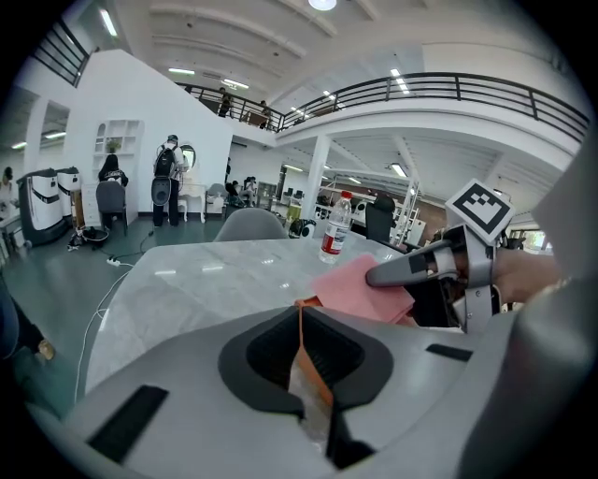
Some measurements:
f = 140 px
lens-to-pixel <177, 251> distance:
0.3m
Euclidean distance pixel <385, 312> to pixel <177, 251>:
0.5m
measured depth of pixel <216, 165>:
2.5m
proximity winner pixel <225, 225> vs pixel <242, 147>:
pixel <225, 225>
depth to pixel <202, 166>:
2.3m
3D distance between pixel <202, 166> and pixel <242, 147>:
2.3m
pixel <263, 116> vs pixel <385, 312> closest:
pixel <385, 312>
